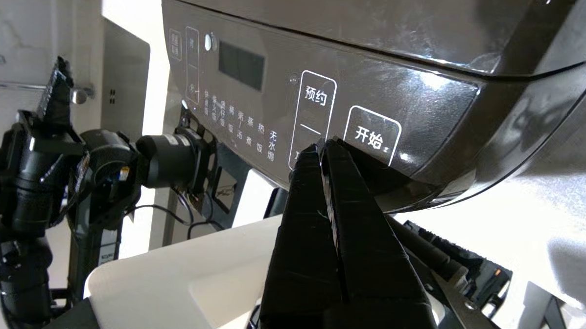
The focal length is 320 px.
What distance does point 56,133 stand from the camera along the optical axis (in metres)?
0.40

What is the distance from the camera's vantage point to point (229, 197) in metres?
0.52

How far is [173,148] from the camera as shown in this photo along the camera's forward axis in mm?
513

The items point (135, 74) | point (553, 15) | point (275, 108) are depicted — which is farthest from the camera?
point (135, 74)

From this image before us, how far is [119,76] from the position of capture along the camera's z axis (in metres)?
1.15

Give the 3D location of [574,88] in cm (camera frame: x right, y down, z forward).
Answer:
(9.5, -2.6, 10.3)

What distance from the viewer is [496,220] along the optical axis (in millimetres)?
241

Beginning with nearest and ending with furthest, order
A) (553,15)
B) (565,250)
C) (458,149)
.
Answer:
1. (553,15)
2. (458,149)
3. (565,250)

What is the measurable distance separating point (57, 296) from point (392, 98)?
0.62m

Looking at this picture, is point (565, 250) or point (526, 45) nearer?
point (526, 45)

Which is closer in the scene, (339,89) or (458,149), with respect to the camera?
(458,149)

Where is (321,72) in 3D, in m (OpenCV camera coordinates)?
(0.011, -0.036, 0.123)

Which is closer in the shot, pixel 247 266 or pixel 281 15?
pixel 281 15

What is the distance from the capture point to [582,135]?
0.20m

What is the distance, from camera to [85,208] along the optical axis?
1.468ft

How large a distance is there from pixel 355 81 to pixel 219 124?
0.352 feet

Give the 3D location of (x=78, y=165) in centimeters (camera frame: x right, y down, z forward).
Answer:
(-28.4, 0.2, 42.4)

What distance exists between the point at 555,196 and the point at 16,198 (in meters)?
0.56

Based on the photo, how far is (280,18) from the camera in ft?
0.44

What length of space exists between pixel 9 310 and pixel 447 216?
576 millimetres

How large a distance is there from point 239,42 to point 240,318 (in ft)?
0.61

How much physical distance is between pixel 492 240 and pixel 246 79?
0.741ft

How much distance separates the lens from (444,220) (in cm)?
26.8
